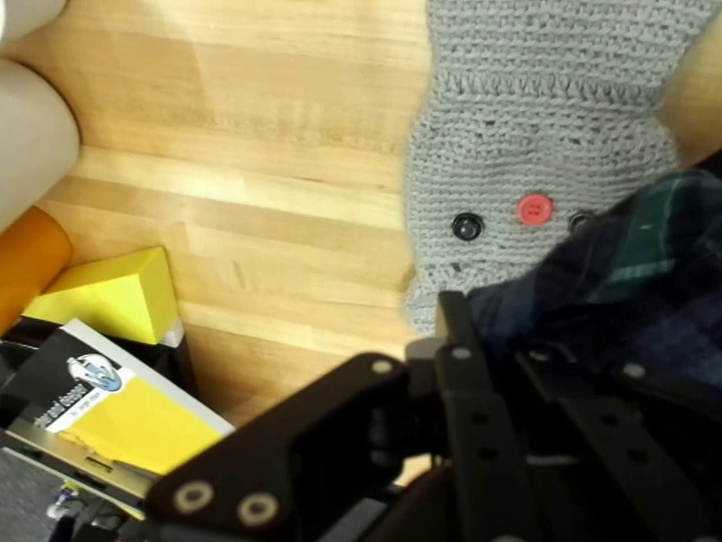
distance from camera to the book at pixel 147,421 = 45.2 cm
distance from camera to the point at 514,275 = 33.0 cm
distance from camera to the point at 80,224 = 42.9 cm
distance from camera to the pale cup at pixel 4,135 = 30.7 cm
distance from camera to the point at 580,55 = 25.4 cm
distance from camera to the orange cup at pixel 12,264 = 39.4 cm
